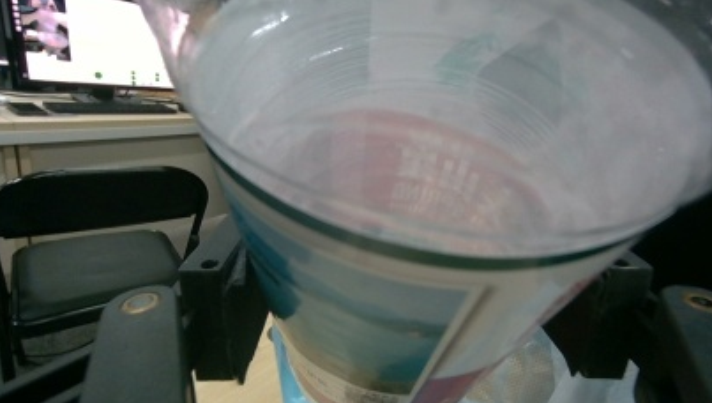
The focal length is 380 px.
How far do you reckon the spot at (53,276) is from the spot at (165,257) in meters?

I get 0.27 m.

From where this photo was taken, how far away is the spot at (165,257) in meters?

Around 1.17 m.

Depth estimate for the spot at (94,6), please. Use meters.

That's 1.48 m.

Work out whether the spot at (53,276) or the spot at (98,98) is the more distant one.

The spot at (98,98) is the farther one.

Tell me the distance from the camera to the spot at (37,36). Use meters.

Close to 1.39 m.

